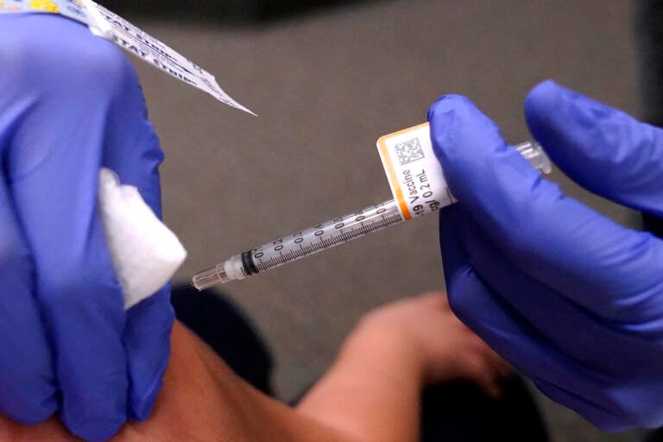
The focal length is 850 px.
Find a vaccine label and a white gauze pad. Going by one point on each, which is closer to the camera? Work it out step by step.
Vaccine label: pixel (413, 172), depth ≈ 22.3 cm
White gauze pad: pixel (136, 240), depth ≈ 19.0 cm
Comparison: 19.0 < 22.3
Answer: white gauze pad
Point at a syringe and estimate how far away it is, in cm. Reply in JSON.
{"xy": [327, 235], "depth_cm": 25.1}
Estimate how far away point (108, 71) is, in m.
0.201
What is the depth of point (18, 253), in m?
0.183
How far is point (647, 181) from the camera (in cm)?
22.3
